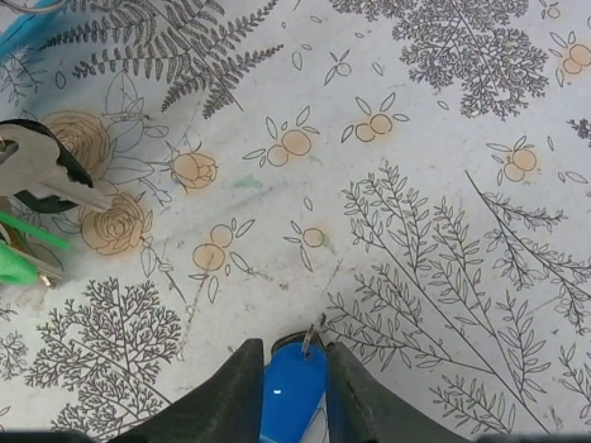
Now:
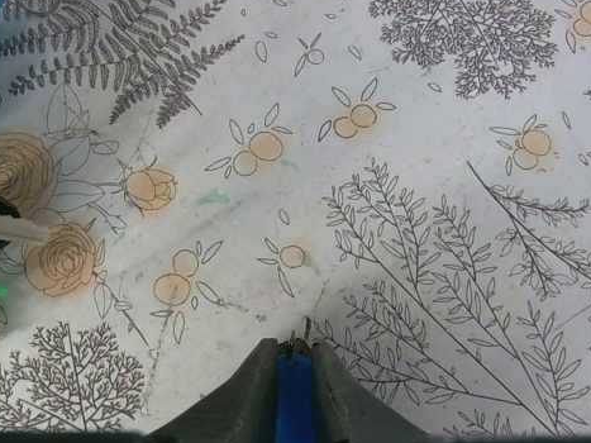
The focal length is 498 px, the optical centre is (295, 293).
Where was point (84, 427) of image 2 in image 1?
[127, 366]
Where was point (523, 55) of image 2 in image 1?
[519, 84]
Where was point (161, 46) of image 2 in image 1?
[210, 47]
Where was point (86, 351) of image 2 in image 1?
[132, 303]
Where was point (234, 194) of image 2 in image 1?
[267, 181]
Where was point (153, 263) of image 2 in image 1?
[194, 234]
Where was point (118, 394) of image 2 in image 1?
[157, 341]
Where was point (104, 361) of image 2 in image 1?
[147, 313]
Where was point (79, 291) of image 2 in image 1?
[128, 252]
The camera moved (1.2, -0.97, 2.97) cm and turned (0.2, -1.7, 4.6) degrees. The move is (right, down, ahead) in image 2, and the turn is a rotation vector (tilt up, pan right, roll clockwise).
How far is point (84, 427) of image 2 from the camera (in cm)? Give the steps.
Match in image 1: (127, 366)
Lens distortion: small
With the camera's turn undone = (127, 366) rotated by (-0.2, 1.7, -4.6) degrees = (150, 380)
Parallax in x = 150 - 84 = 66 px
Pixels from centre = 150 - 295 = -145 px
Depth = (focal length * move right - pixels from centre * move ahead) / parallax = (498 * 1.2 - (-145) * 2.97) / 66 = (597.6 - (-430.65)) / 66 = 1028.25 / 66 = 15.6 cm
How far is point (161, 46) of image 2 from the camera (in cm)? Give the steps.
Match in image 1: (210, 47)
Lens distortion: small
With the camera's turn undone = (210, 47) rotated by (-0.2, 1.7, -4.6) degrees = (206, 57)
Parallax in x = 206 - 161 = 45 px
Pixels from centre = 206 - 295 = -89 px
Depth = (focal length * move right - pixels from centre * move ahead) / parallax = (498 * 1.2 - (-89) * 2.97) / 45 = (597.6 - (-264.33)) / 45 = 861.93 / 45 = 19.2 cm
